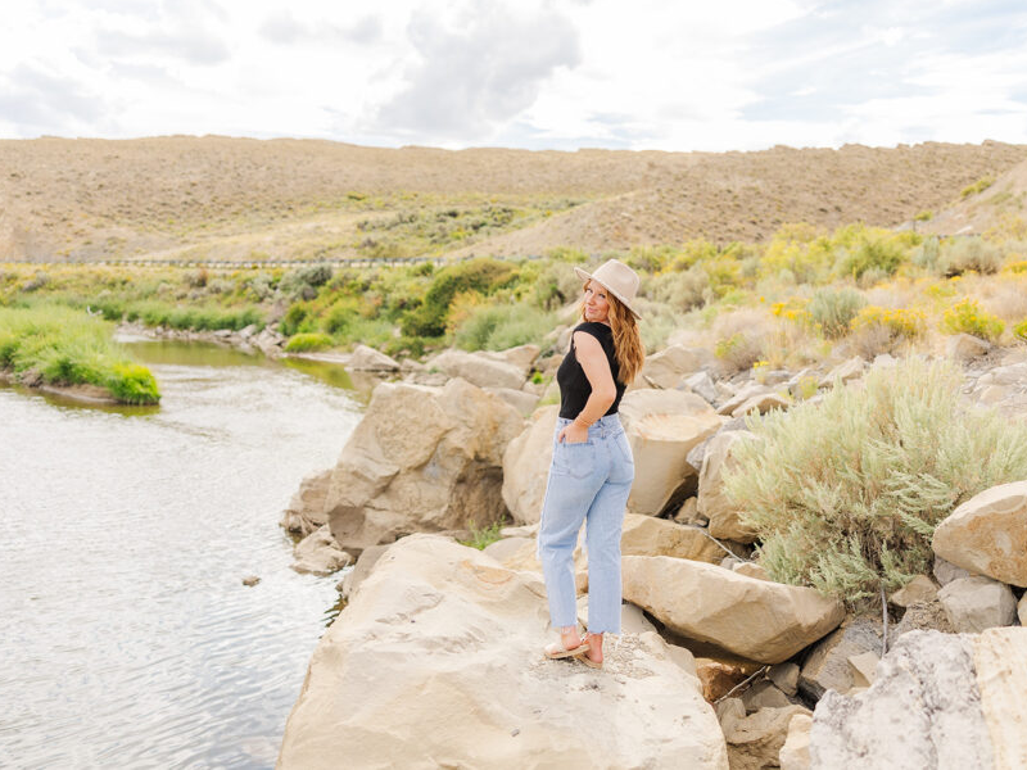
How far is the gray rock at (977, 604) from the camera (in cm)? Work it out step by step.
Edges: (938, 600), (1016, 600)
Physical size ≈ 36.1 cm
Size in pixels = 1016 - 938 = 78 px
Focal length ≈ 840 px
Depth = focal length * physical size / size in pixels = 840 * 36.1 / 78 = 388.8 cm
